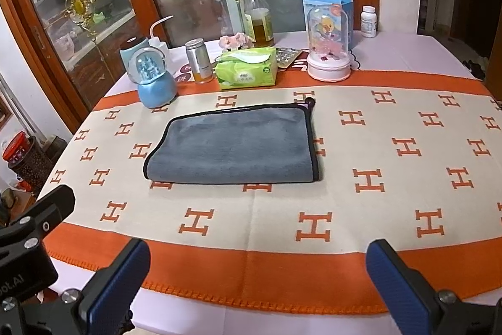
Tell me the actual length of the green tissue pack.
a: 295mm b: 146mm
b

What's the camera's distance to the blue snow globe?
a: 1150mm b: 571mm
b

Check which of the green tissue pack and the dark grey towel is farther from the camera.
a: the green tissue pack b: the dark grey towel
a

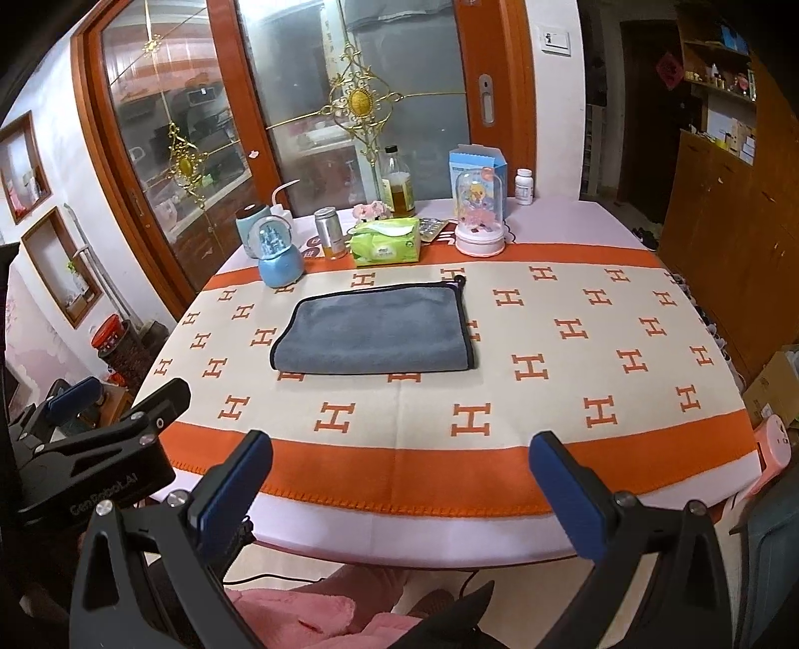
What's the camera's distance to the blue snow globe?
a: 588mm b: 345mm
a

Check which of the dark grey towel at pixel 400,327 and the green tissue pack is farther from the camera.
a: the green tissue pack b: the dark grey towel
a

